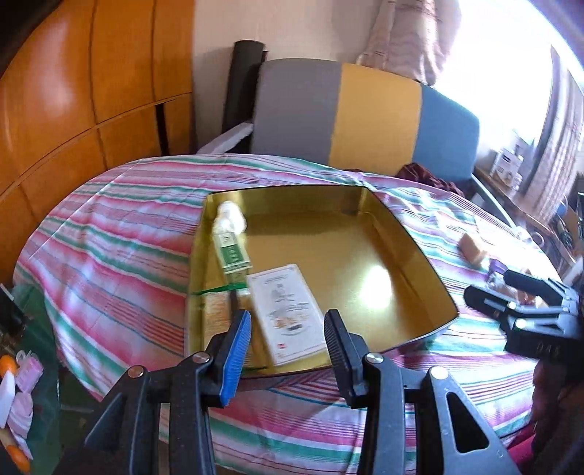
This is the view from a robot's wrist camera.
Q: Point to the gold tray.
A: (x=398, y=234)
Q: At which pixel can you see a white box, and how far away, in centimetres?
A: (x=287, y=311), 19.0 cm
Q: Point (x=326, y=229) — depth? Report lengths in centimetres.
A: 35.6
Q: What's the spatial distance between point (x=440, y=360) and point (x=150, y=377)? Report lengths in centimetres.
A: 28.2
